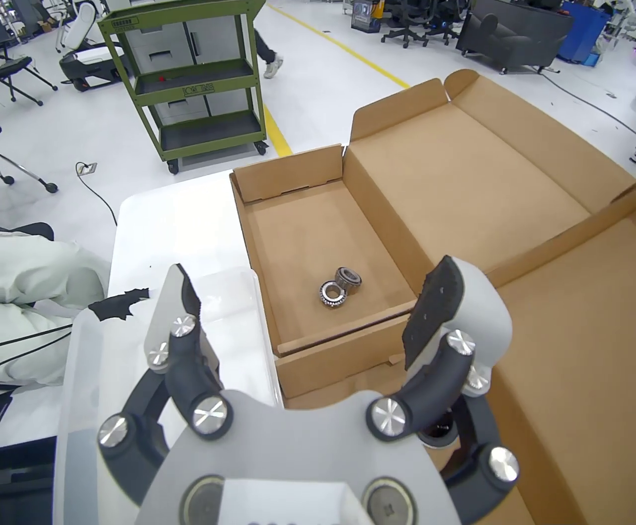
Quick one: depth of the spot at (472, 5)?
A. 2.09 m
B. 3.84 m
A
How far off is the spot at (318, 43) from whoever took this picture?
A. 1.74 m
B. 2.64 m
B
What depth would a depth sensor at the camera report for the spot at (517, 423)?
A. 0.41 m
B. 0.19 m
C. 0.28 m
B
From the camera's point of view, is the spot at (71, 320) or the spot at (204, 119) farther away?
A. the spot at (71, 320)
B. the spot at (204, 119)
B
The spot at (201, 122) is how far from the camera?
A. 2.25 m
B. 1.47 m
B
What's the z-distance of the spot at (355, 343) from the camera?
A. 0.37 m
B. 0.25 m
B
Measure the spot at (71, 320) to the spot at (204, 119), straight line.
A. 1.41 m
B. 0.72 m
A
